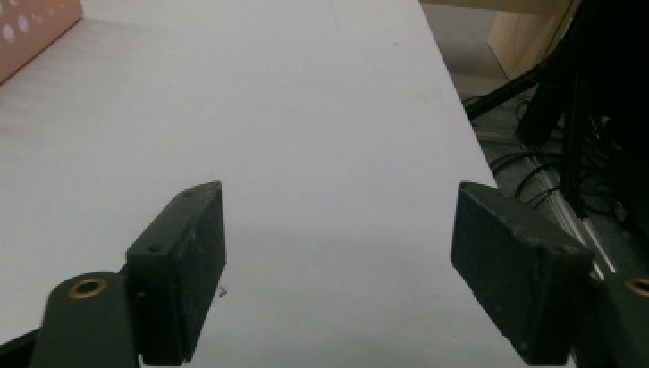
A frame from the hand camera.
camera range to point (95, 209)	0.159m
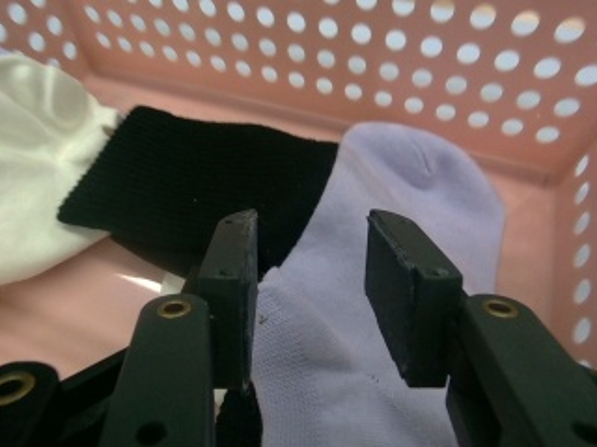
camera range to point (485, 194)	0.187m
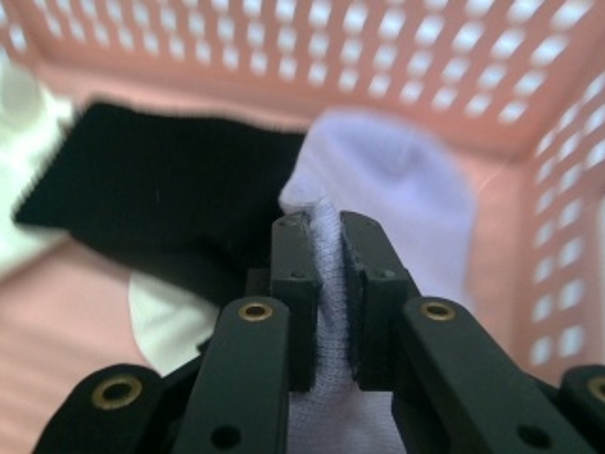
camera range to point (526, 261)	0.166m
